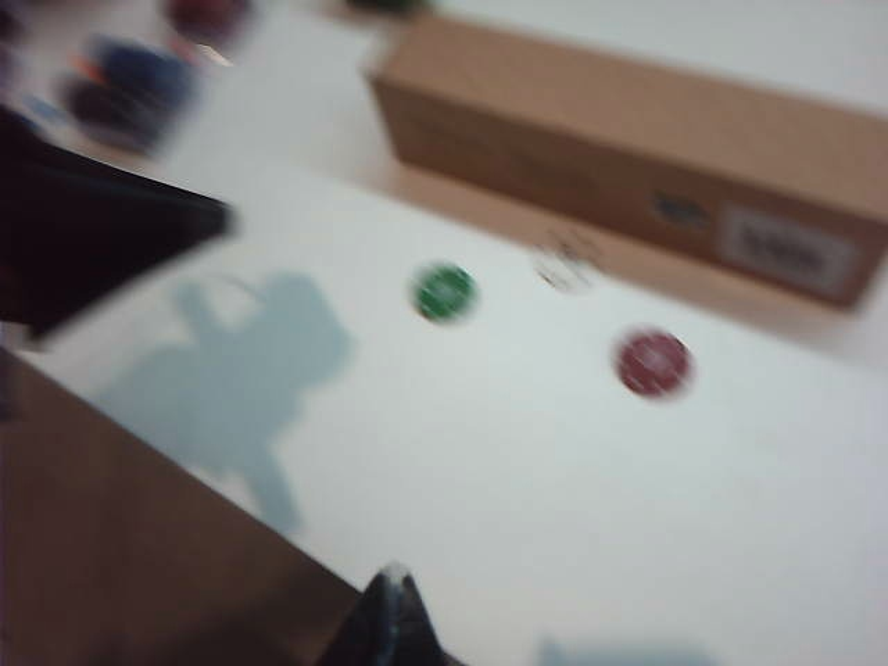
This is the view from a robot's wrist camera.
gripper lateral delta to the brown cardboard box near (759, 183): right 14.8 cm
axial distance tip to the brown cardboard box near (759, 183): 23.0 cm
